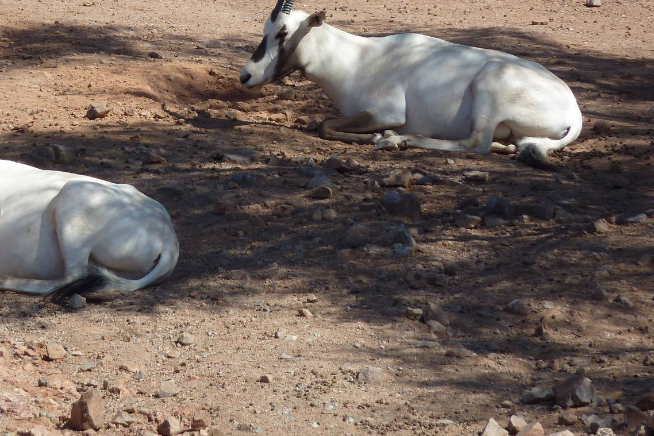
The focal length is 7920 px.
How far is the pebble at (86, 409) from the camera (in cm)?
2554.5
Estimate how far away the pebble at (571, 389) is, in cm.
2588.2
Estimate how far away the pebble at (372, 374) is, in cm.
2620.8
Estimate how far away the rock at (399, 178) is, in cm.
3091.2
